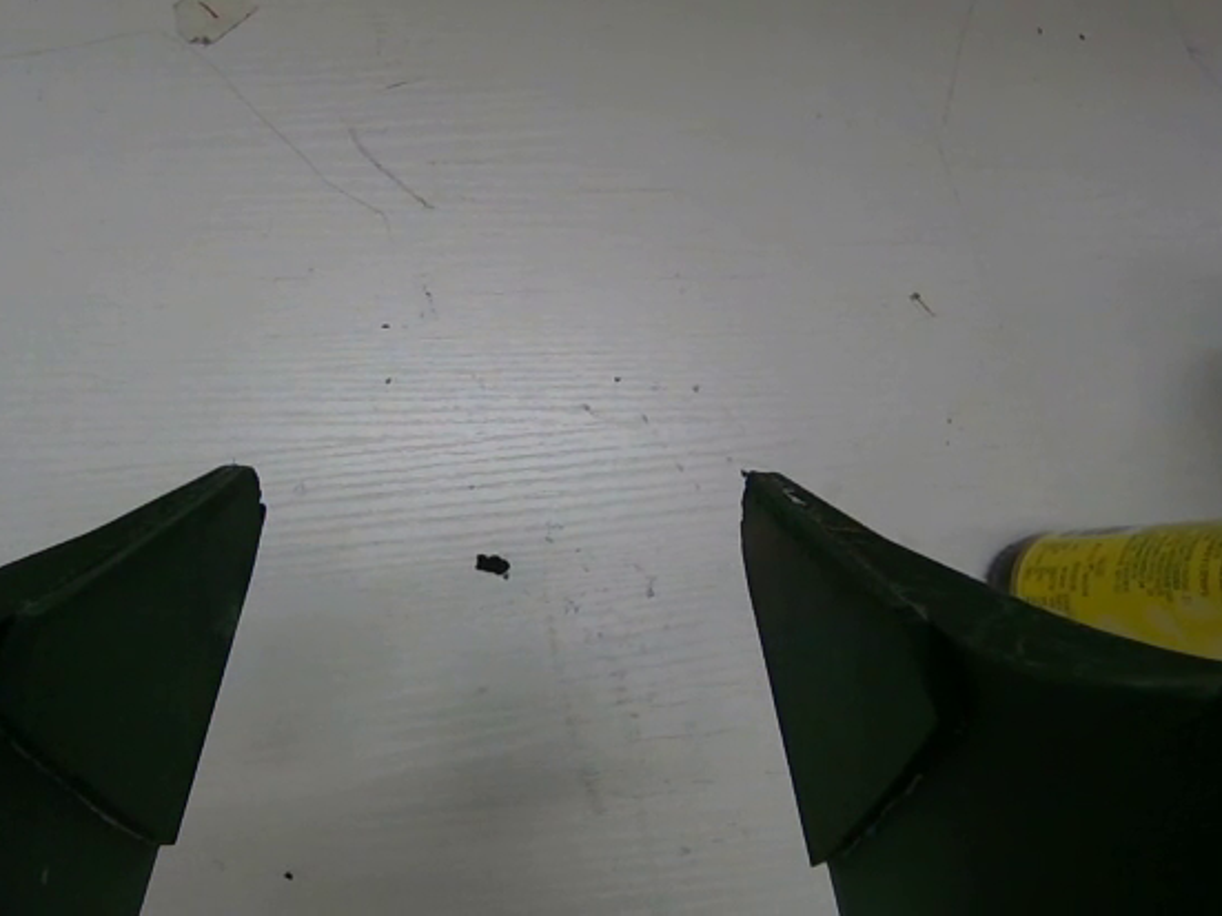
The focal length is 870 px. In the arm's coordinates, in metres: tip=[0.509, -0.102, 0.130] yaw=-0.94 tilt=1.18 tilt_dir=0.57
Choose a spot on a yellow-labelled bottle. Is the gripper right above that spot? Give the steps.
Yellow-labelled bottle: at (1167, 584)
Going straight down, the gripper lands at: (450, 561)
Gap right in the image ≈ 0.173 m
Gap up in the image ≈ -0.011 m
Image right, in the arm's axes = (cos(yaw), sin(yaw)) = (cos(-0.94), sin(-0.94)) = (0.590, -0.808)
Image up, in the arm's axes = (-sin(yaw), cos(yaw)) = (0.808, 0.590)
Move = gap right × image right + gap up × image up = 0.173 × (0.590, -0.808) + (-0.011) × (0.808, 0.590) = (0.093, -0.146) m
Goal = tip + move = (0.509, -0.102) + (0.093, -0.146) = (0.602, -0.248) m
Distance to move = √(0.093² + (-0.146)²) = 0.173 m
Lined up (within 0.02 m)? 0.173 ≥ 0.02, so no
